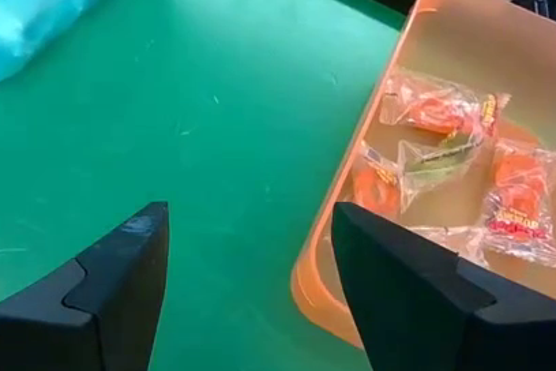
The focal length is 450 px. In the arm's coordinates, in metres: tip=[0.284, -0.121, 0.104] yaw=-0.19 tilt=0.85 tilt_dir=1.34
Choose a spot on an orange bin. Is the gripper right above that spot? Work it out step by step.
Orange bin: at (549, 85)
Spot straight below the gripper: (229, 304)
Offset right in the image ≈ 0.178 m
Offset up in the image ≈ 0.116 m
Image right, in the arm's axes = (cos(yaw), sin(yaw)) = (cos(-0.19), sin(-0.19)) = (0.982, -0.189)
Image up, in the arm's axes = (-sin(yaw), cos(yaw)) = (0.189, 0.982)
Move = offset right × image right + offset up × image up = 0.178 × (0.982, -0.189) + 0.116 × (0.189, 0.982) = (0.197, 0.080) m
Target = tip + move = (0.284, -0.121) + (0.197, 0.080) = (0.481, -0.041) m
Distance to move = √(0.197² + 0.080²) = 0.213 m
Lined up (within 0.02 m)? 0.213 ≥ 0.02, so no
